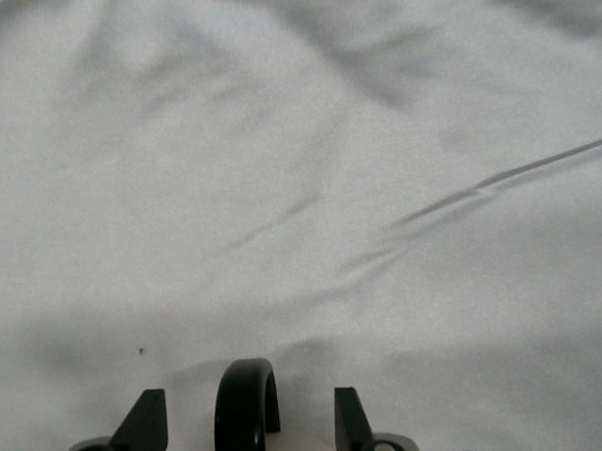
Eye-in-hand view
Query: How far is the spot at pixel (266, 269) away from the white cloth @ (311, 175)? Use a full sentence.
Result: The distance from the spot at pixel (266, 269) to the white cloth @ (311, 175) is 0.049 metres.
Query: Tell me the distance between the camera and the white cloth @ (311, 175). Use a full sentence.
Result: The z-distance from the camera to the white cloth @ (311, 175) is 0.209 metres.
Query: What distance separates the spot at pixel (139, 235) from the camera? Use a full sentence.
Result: The distance between the lens and the spot at pixel (139, 235) is 0.208 metres.
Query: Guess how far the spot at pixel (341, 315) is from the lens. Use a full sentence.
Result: The image puts the spot at pixel (341, 315) at a depth of 0.203 metres.
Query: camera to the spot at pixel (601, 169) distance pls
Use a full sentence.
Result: The image puts the spot at pixel (601, 169) at a depth of 0.208 metres.
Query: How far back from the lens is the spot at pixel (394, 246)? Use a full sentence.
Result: Measured from the camera, the spot at pixel (394, 246) is 0.206 metres away.
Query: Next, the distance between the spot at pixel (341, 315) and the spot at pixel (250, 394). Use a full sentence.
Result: As the crow flies, the spot at pixel (341, 315) to the spot at pixel (250, 394) is 0.076 metres.
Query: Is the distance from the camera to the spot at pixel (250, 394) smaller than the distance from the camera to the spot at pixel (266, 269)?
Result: Yes
